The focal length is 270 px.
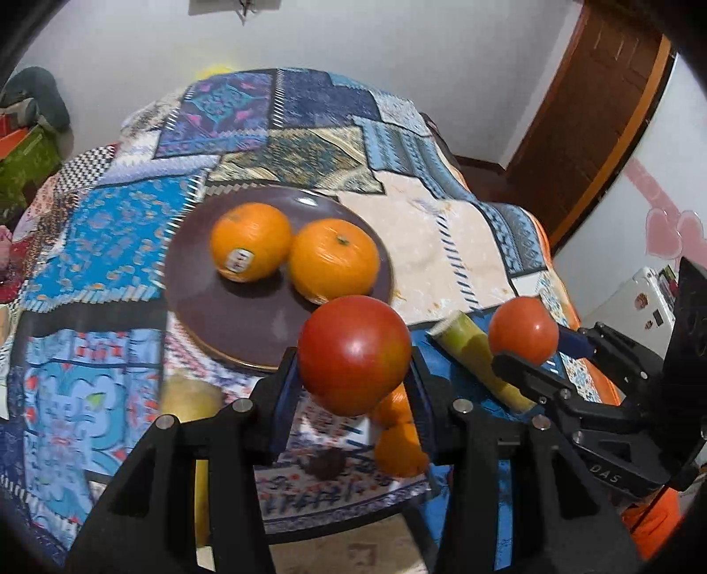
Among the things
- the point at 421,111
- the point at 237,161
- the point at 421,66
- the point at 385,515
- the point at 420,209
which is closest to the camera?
the point at 385,515

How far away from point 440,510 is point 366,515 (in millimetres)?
54

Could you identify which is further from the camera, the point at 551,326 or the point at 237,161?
the point at 237,161

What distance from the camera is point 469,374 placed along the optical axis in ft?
0.67

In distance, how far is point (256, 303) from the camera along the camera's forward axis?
0.649 ft

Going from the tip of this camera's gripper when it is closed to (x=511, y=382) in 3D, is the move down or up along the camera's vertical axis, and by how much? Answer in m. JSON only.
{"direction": "down", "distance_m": 0.020}

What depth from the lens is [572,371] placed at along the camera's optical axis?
231mm

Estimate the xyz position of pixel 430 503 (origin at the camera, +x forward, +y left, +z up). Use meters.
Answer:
(0.133, -0.051, -0.147)

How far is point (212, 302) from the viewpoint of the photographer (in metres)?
0.18

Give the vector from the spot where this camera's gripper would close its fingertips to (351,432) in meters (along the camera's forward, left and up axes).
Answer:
(0.029, 0.002, -0.062)

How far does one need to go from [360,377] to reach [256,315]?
0.420 ft

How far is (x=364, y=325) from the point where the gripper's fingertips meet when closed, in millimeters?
42

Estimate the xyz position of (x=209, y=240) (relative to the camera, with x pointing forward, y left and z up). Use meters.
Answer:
(0.214, 0.129, 0.039)

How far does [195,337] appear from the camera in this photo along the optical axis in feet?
0.49

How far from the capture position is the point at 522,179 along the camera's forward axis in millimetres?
1716

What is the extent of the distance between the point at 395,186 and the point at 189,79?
4.004 feet

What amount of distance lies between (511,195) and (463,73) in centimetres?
102.7

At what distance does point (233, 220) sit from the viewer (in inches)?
6.84

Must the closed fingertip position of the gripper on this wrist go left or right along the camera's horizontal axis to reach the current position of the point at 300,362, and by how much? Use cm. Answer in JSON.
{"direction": "left", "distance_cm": 2.0}

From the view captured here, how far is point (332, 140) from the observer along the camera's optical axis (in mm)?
414

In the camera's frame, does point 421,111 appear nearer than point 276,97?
No

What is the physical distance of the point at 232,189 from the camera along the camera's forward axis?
0.946 ft

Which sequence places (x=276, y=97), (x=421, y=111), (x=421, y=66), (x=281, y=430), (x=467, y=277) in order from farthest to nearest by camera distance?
(x=421, y=111) > (x=421, y=66) > (x=276, y=97) > (x=467, y=277) > (x=281, y=430)

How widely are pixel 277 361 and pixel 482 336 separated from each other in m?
0.16

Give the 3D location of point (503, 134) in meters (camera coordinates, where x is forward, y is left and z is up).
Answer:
(1.679, -1.177, 1.190)

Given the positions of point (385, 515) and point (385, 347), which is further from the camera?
point (385, 515)

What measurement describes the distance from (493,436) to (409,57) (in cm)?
163.0
